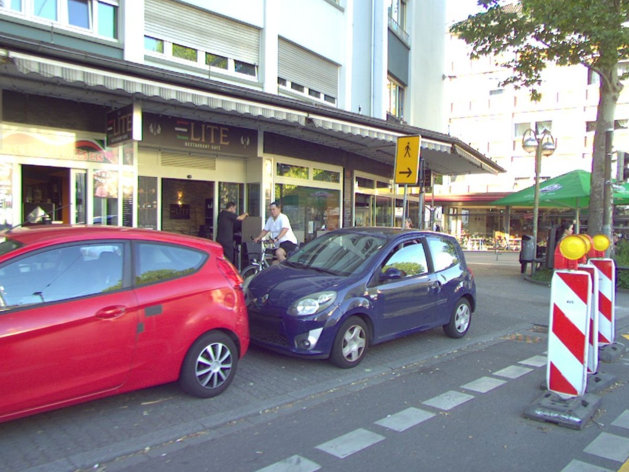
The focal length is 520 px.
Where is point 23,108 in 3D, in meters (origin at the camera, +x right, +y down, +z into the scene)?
(-4.92, -2.07, 8.44)

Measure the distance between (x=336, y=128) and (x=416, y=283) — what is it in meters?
5.14

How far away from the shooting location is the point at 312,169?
13.7 metres

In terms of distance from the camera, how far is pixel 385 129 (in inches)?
469

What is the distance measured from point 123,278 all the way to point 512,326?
6.34 meters

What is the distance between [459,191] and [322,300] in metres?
30.6

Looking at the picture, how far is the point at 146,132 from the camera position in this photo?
1003 centimetres

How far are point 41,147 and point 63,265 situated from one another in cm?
479

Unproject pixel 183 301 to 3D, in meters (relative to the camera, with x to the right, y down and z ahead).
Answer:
(-1.11, 0.53, 4.26)

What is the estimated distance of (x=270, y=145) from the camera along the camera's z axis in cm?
1224

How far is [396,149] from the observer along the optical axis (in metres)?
10.2

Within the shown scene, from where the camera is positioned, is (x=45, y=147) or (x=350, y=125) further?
(x=350, y=125)

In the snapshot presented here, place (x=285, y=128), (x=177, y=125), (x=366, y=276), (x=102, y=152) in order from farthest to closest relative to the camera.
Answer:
(x=285, y=128) > (x=177, y=125) > (x=102, y=152) > (x=366, y=276)

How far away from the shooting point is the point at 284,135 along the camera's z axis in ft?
41.7

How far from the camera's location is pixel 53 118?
882 centimetres

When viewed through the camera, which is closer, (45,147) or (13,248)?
(13,248)

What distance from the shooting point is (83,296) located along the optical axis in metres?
3.68

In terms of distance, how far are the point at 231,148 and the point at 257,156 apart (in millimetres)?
941

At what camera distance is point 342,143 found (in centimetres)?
1448

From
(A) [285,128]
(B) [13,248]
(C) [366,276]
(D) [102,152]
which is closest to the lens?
(B) [13,248]

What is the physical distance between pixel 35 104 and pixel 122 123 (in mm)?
1531

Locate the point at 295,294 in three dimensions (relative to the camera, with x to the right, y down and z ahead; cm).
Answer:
(-21, 61, 556)

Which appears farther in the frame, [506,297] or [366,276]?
[506,297]
